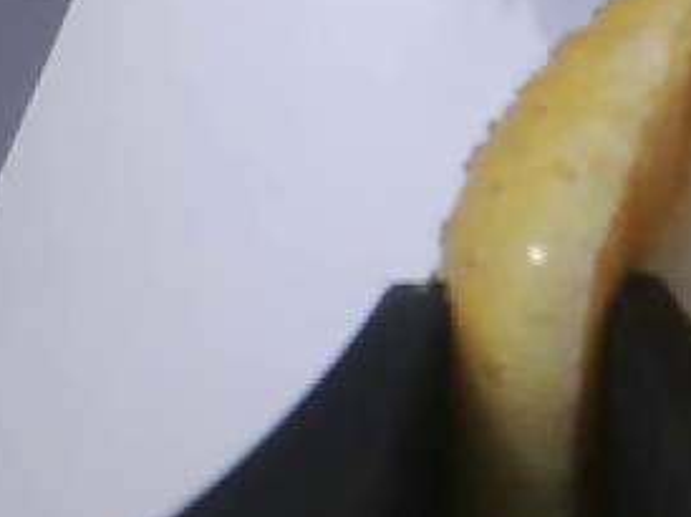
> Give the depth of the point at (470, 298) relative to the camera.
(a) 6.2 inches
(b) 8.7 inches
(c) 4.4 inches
(c)
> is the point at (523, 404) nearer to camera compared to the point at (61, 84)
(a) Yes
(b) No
(a)
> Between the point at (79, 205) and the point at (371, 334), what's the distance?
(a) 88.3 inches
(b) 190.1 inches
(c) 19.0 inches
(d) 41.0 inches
(c)
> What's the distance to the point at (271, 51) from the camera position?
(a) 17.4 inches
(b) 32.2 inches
(a)
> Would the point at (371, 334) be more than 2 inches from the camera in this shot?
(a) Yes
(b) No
(a)
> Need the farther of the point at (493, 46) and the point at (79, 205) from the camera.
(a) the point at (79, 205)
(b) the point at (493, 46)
(a)
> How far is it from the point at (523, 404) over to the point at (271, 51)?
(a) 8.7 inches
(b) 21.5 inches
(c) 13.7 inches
(c)
